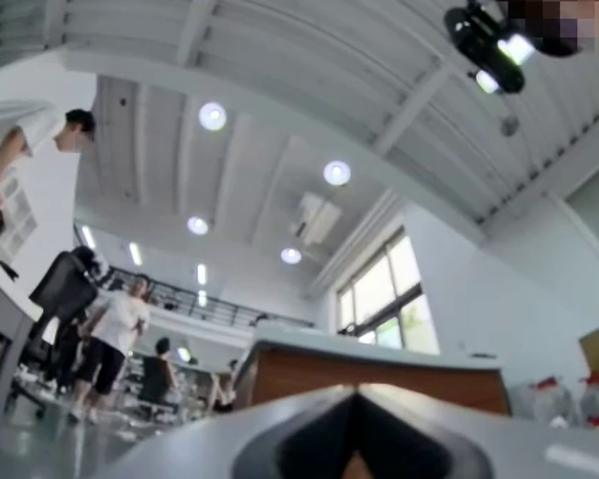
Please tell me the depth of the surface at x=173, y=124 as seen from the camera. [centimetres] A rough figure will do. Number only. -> 520
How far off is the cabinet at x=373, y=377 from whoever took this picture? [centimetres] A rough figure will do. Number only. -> 25
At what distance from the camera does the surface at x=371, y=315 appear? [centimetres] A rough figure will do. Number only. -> 442
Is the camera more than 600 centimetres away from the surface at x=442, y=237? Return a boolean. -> False
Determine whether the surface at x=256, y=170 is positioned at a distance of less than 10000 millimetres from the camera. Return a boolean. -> True
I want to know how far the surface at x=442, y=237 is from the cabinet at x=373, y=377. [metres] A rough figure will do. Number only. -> 3.55
